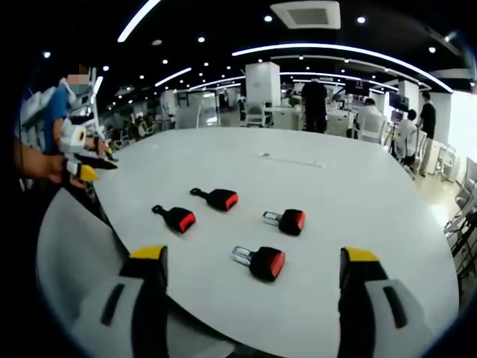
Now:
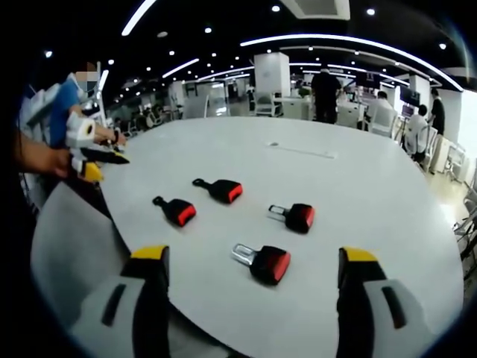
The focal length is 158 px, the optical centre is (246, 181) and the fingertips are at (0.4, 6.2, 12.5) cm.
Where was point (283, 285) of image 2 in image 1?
[280, 282]
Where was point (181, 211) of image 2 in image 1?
[182, 219]
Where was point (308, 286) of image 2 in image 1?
[303, 282]
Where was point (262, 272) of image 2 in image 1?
[260, 270]
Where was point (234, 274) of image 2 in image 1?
[234, 273]
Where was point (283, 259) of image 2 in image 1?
[278, 258]
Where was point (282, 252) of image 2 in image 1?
[277, 252]
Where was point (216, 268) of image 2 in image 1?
[217, 268]
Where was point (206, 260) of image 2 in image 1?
[208, 262]
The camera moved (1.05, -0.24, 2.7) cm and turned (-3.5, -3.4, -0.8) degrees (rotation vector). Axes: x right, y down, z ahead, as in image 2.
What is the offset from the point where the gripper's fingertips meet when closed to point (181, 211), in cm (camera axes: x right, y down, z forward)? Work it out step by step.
In image 1: (182, 219)
Lens distortion: too large to triangulate
Depth by eye ≈ 28.5 cm
Right of the camera ≈ -12.7 cm
Down from the camera ≈ 5.8 cm
Offset = (right, down, depth) - fingertips = (-12.7, 5.8, 28.5) - (0.4, 6.2, 12.5) = (-13.1, -0.4, 16.0) cm
Is that point where the fingertips would close? no
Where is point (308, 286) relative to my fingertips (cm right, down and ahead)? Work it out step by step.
In image 1: (303, 282)
Lens distortion: too large to triangulate
Depth by eye ≈ 17.1 cm
Right of the camera ≈ 8.7 cm
Down from the camera ≈ 14.7 cm
Offset = (right, down, depth) - fingertips = (8.7, 14.7, 17.1) - (0.4, 6.2, 12.5) = (8.3, 8.5, 4.6) cm
Is that point where the fingertips would close? no
